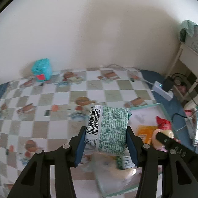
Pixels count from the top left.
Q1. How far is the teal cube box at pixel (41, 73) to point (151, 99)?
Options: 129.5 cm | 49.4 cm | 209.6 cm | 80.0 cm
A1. 49.4 cm

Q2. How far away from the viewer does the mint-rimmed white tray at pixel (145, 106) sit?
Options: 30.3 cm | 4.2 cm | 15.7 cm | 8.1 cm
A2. 30.3 cm

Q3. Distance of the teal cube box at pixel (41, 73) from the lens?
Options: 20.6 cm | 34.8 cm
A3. 34.8 cm

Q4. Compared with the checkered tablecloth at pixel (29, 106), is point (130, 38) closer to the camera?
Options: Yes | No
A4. No

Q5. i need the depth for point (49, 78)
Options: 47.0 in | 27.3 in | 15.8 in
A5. 15.8 in

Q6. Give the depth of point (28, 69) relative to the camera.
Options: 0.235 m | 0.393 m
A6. 0.393 m

